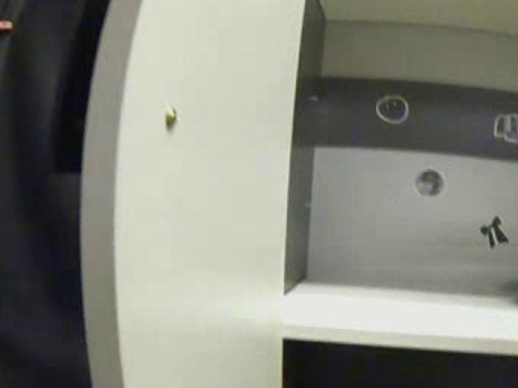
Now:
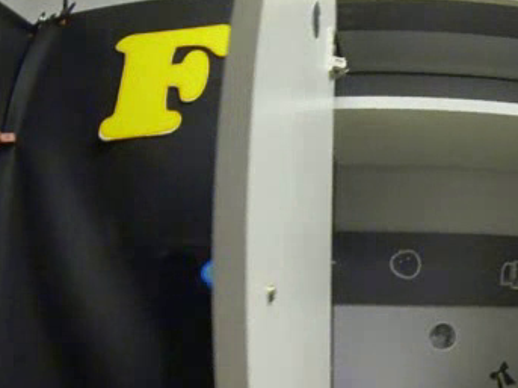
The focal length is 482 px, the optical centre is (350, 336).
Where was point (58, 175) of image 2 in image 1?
[47, 57]
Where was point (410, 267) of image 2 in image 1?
[396, 112]
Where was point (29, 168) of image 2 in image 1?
[21, 52]
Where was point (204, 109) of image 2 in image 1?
out of view
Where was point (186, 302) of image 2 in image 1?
hidden
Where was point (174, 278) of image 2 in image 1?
hidden
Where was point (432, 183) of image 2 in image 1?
[425, 37]
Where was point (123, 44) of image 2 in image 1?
out of view
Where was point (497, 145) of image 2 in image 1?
out of view
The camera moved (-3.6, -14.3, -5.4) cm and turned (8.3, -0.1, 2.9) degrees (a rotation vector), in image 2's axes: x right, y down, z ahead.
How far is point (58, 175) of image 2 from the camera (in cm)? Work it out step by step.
Match in image 1: (47, 57)
Lens distortion: too large to triangulate
Depth ≈ 82.4 cm
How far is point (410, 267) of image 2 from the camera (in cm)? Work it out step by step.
Match in image 1: (396, 112)
Lens distortion: too large to triangulate
Depth ≈ 69.9 cm
